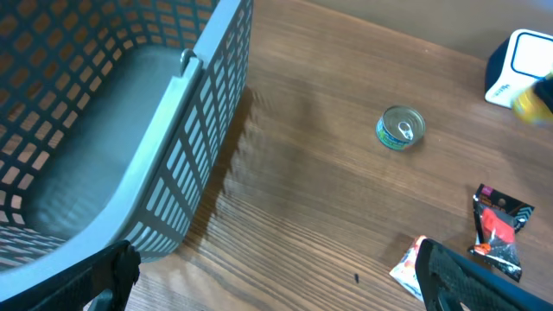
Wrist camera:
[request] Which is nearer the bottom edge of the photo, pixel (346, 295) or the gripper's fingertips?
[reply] Pixel (346, 295)
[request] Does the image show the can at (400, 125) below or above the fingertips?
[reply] Above
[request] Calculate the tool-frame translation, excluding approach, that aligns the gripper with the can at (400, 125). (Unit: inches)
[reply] 8.3 in to the right; 3.6 in down
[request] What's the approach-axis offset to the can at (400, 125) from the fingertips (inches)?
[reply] Approx. 15.0 in
